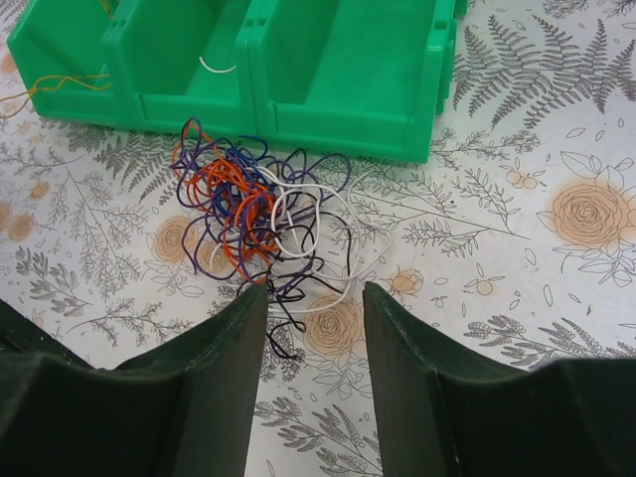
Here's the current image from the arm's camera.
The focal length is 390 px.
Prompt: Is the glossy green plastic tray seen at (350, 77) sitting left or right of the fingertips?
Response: Right

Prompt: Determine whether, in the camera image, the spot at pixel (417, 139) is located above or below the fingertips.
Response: Above

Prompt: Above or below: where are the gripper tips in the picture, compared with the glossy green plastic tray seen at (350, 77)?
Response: Below

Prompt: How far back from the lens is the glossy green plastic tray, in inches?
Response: About 12.3 in

